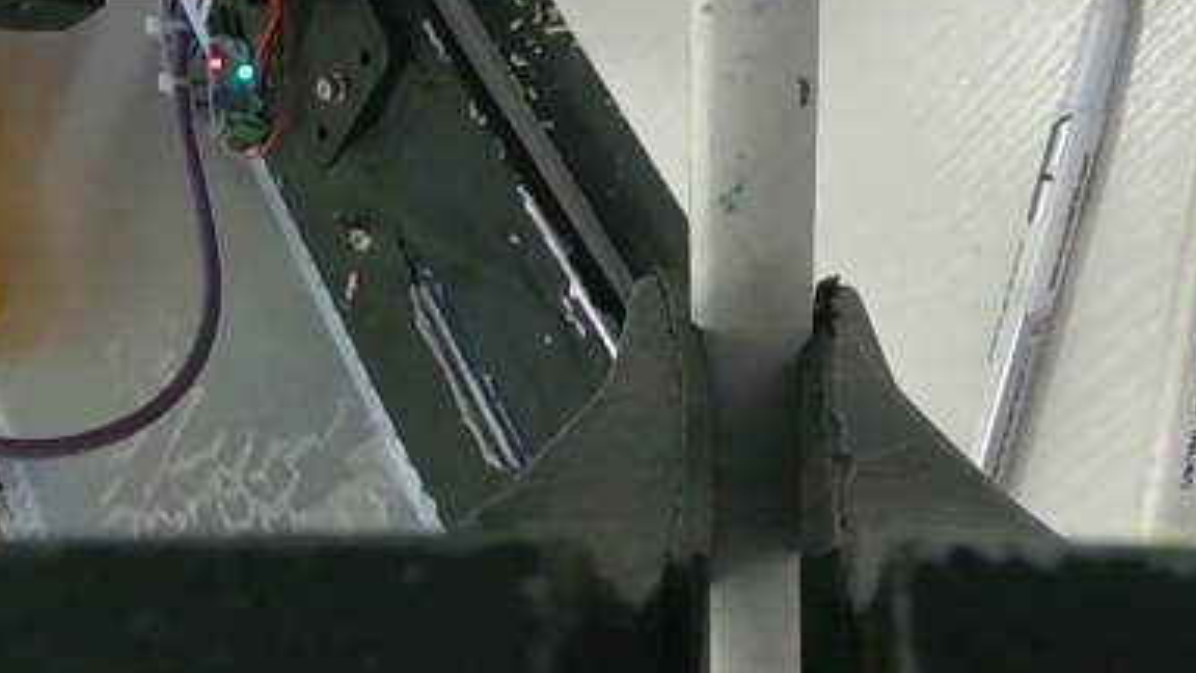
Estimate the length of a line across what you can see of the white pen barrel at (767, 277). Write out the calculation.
Physical span: about 1.2 cm
Opposite edges: (692, 277), (811, 277)
Span in the image = 811 - 692 = 119 px
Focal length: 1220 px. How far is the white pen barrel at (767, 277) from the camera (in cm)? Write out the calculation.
Distance = focal length * physical span / span in the image = 1220 * 1.2 / 119 = 12.3 cm
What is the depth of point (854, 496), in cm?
8.3
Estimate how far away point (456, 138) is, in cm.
39.3
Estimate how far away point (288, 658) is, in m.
0.033
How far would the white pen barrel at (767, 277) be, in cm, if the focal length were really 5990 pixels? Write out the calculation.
Distance = focal length * physical span / span in the image = 5990 * 1.2 / 119 = 60.4 cm
